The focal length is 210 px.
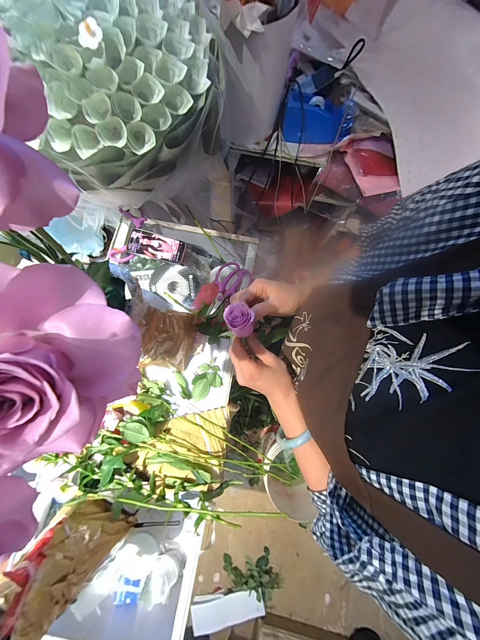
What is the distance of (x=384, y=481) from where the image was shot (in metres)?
0.18

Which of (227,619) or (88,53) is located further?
(227,619)

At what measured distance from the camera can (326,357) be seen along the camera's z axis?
0.25 metres

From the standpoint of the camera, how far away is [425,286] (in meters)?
0.17

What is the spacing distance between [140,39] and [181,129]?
0.14 m

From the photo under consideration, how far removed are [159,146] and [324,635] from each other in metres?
2.06

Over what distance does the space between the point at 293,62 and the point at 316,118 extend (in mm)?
203

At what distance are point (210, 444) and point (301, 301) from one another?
1.338 ft

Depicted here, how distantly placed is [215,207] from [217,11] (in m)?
1.10

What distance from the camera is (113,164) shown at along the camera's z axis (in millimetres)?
361

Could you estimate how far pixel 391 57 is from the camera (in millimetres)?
653

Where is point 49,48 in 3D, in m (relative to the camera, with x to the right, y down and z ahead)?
(-0.286, -0.407, 0.317)

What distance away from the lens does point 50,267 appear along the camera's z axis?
0.09 meters

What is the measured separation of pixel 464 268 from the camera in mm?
173

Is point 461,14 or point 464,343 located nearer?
point 464,343

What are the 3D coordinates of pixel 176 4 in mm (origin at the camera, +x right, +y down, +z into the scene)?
(-111, -548, 366)

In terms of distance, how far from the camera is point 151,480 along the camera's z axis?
0.47 meters

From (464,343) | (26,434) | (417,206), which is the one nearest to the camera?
(26,434)

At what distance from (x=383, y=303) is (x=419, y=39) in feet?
3.56

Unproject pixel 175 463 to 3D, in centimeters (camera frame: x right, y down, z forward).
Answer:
(-14.6, 32.4, 47.8)

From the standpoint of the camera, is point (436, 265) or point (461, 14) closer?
point (436, 265)

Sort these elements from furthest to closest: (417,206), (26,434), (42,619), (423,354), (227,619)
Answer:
(227,619) > (42,619) > (417,206) > (423,354) > (26,434)

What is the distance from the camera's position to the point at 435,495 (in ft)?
0.51
